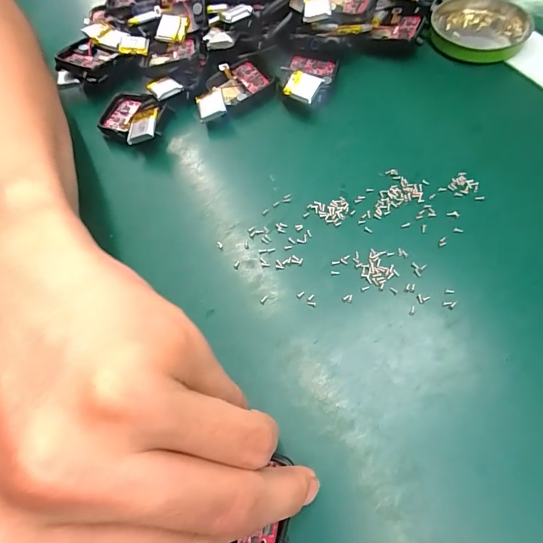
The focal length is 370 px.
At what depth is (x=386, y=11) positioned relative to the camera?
0.892 feet

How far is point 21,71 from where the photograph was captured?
18.9 cm

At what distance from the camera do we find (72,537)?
86 millimetres

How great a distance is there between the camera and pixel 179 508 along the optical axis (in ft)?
0.296

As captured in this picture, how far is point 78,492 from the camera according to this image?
78mm

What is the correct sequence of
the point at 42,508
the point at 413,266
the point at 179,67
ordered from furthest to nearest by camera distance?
the point at 179,67 → the point at 413,266 → the point at 42,508

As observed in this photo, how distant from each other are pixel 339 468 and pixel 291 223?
12.6cm

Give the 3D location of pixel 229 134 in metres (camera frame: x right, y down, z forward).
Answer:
(-0.028, -0.092, 0.255)

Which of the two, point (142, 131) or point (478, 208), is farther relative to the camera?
point (142, 131)

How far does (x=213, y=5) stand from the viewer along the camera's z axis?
0.277 meters

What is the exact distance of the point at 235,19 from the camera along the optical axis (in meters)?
0.252

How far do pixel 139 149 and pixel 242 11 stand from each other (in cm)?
11.3

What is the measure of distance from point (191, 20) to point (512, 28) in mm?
233

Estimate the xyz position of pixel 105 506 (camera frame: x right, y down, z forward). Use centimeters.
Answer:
(-3.7, 5.3, 8.3)

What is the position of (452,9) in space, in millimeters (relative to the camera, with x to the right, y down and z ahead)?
(136, -195, 279)

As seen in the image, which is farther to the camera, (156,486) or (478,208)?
(478,208)

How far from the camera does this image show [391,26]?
0.894ft

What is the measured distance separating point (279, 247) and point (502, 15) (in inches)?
9.92

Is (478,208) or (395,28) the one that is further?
(395,28)

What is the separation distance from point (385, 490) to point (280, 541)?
0.046 meters

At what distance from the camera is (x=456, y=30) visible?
27.4cm

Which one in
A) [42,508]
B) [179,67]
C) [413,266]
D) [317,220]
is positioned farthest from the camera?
[179,67]

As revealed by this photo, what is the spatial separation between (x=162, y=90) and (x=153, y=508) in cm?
24.9
